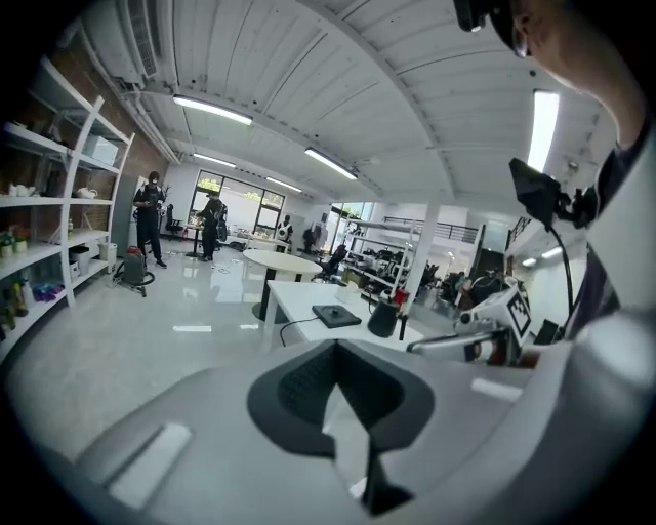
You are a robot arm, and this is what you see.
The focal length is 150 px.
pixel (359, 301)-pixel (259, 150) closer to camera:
pixel (359, 301)
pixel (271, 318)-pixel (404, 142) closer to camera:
pixel (271, 318)
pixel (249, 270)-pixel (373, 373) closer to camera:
pixel (373, 373)
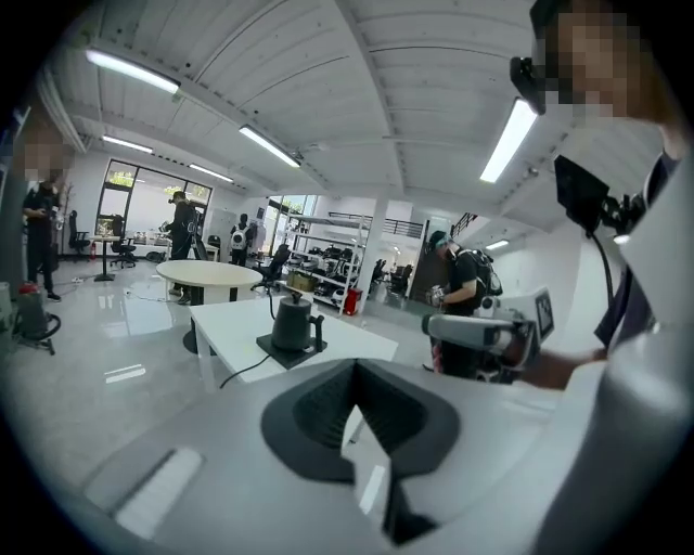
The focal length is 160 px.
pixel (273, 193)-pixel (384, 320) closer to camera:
pixel (384, 320)
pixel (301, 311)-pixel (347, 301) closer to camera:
pixel (301, 311)
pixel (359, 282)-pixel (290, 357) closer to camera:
pixel (290, 357)
